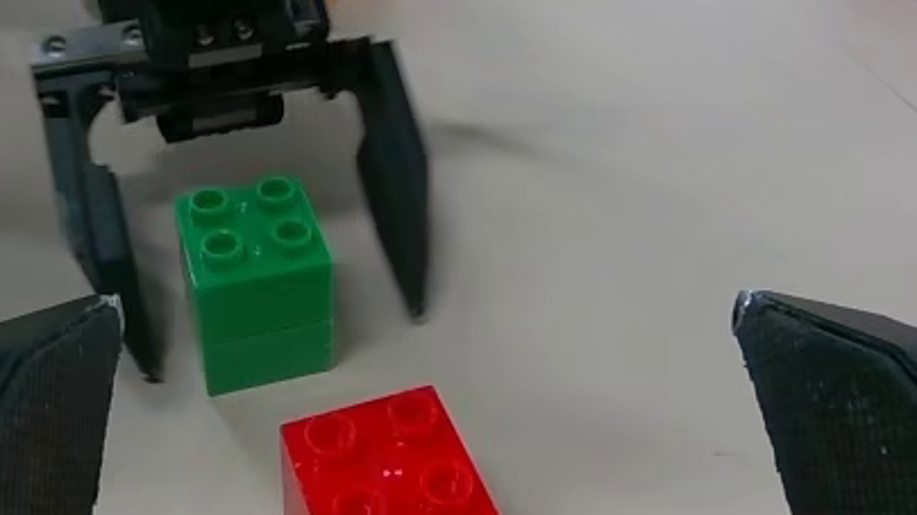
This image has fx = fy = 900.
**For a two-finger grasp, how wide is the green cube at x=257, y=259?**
I'd estimate 1.2 inches.

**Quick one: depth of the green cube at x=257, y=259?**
About 7.4 inches from the camera.

